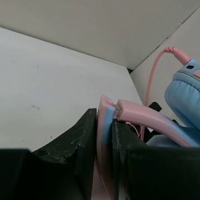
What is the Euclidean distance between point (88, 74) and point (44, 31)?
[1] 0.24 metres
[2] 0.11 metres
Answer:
1
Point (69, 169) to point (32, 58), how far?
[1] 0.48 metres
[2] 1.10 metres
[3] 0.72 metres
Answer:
3
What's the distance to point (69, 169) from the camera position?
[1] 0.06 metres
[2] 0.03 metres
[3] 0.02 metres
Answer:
1
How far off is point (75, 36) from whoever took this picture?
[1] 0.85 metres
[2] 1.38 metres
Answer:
1
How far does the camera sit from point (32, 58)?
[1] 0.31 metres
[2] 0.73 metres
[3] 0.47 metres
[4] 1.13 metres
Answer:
2
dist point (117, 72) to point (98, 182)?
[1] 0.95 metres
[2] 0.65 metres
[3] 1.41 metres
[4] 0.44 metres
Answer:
1
